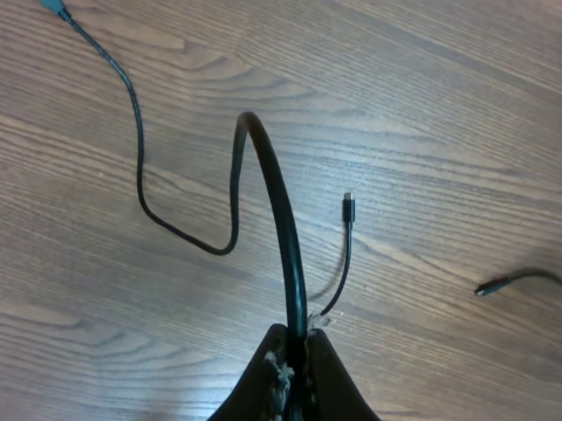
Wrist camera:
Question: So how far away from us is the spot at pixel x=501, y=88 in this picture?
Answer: From the lens, the spot at pixel x=501, y=88 is about 39.0 centimetres away.

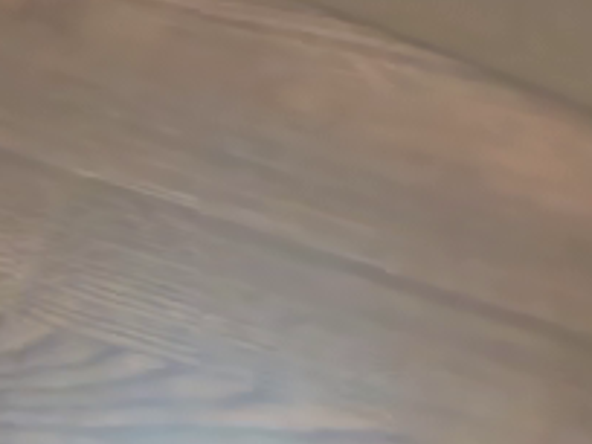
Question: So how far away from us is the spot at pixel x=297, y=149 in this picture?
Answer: From the lens, the spot at pixel x=297, y=149 is about 56.8 centimetres away.

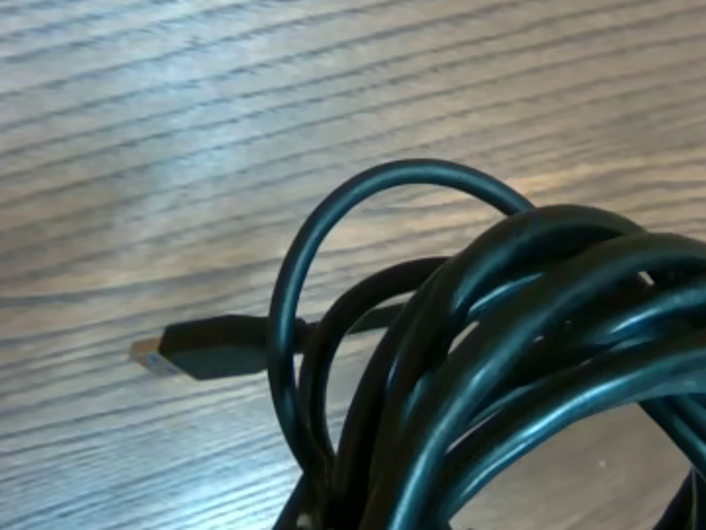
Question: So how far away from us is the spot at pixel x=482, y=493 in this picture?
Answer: From the lens, the spot at pixel x=482, y=493 is about 27.1 centimetres away.

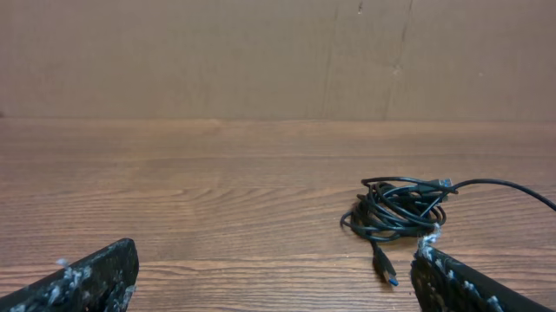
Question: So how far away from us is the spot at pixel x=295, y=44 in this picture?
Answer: From the lens, the spot at pixel x=295, y=44 is about 55.8 centimetres away.

